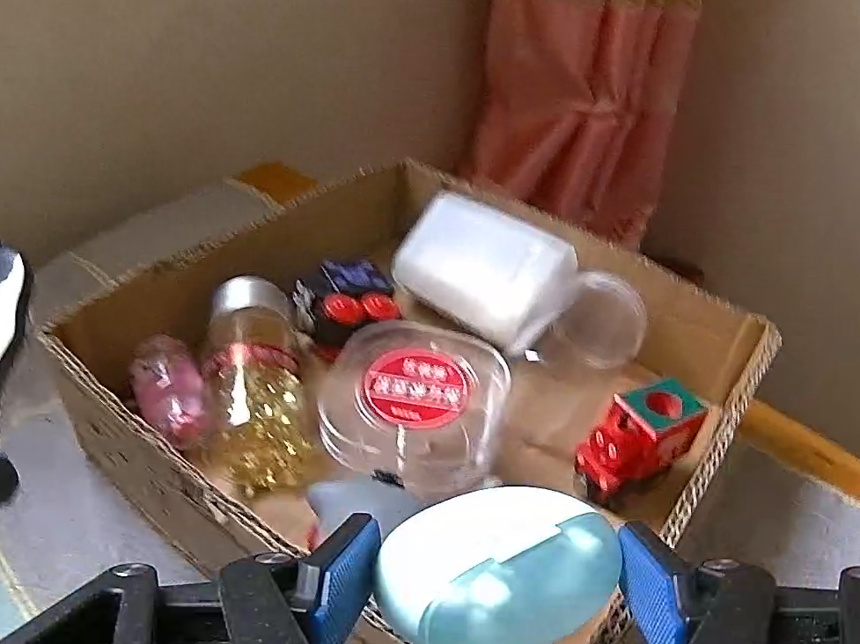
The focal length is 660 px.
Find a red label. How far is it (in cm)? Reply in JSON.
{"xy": [412, 390], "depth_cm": 26.8}
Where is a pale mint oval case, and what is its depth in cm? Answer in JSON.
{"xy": [495, 573], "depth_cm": 11.5}
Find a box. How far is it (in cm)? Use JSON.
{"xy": [705, 342], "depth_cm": 34.9}
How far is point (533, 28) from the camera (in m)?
0.665
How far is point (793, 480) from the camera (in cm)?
34.7
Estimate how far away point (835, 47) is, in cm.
75.1
